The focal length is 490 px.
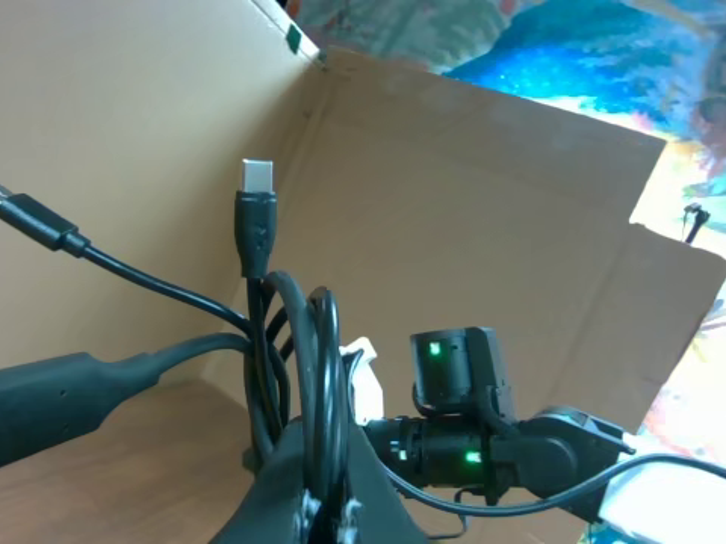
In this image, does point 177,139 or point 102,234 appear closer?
point 102,234

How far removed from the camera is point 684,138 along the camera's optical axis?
230.7cm

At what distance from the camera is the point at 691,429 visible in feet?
7.117

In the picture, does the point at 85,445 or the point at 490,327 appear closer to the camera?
the point at 85,445

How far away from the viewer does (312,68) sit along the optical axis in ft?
3.308

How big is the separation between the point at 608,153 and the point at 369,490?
914mm

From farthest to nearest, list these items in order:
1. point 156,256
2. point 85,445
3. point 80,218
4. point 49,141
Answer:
1. point 156,256
2. point 85,445
3. point 80,218
4. point 49,141

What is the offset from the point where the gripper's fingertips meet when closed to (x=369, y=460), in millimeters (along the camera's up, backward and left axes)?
(5, 19, -9)

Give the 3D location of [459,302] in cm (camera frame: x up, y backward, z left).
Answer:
(-5.7, -92.0, -17.5)

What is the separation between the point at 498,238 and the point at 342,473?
86.7 cm

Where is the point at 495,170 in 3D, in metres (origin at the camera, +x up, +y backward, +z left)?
(0.185, -0.909, -0.238)

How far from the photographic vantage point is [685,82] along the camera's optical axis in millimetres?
2315

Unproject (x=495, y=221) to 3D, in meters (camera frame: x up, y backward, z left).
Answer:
(0.091, -0.904, -0.237)

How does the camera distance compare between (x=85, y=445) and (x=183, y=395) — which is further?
(x=183, y=395)

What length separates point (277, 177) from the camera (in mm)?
1035

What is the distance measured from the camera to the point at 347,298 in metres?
0.996

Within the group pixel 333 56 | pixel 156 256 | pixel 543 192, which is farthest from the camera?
pixel 333 56

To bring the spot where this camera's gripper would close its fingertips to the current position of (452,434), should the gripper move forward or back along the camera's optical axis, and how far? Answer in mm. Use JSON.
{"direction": "forward", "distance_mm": 300}

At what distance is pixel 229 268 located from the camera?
1.028 metres

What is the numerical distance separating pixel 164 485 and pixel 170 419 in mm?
194

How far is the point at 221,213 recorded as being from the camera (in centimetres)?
92.7

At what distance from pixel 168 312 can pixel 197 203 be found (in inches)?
8.72

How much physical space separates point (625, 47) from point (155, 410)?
8.332ft

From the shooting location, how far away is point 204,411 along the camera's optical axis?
0.978m

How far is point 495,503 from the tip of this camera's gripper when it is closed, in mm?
333

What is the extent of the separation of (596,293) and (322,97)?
654 mm

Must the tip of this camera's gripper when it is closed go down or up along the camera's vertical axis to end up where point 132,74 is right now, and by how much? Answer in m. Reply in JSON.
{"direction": "up", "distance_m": 0.299}
